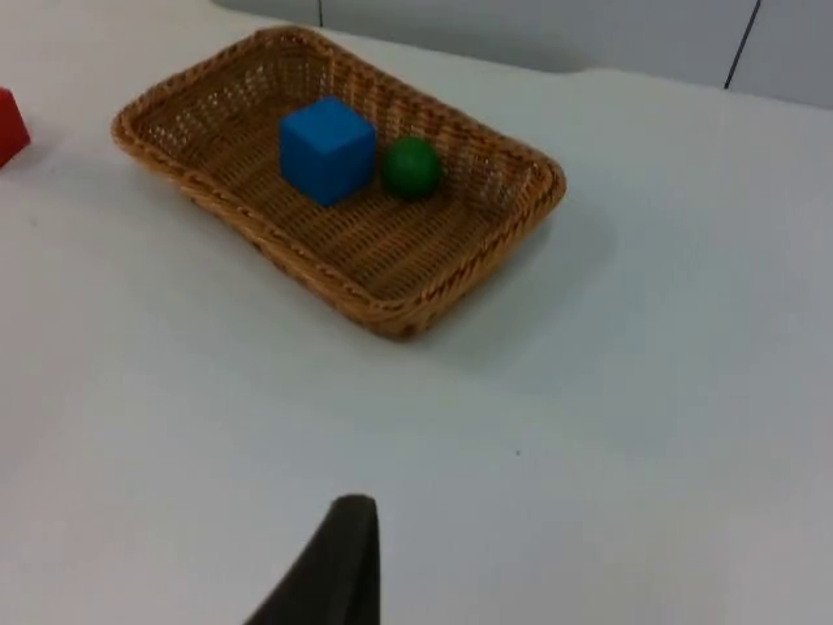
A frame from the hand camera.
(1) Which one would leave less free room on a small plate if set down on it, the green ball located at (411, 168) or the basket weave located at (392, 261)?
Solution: the basket weave
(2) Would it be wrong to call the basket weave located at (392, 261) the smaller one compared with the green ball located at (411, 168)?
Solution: yes
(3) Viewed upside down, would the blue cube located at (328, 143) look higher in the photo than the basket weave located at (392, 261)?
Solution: no
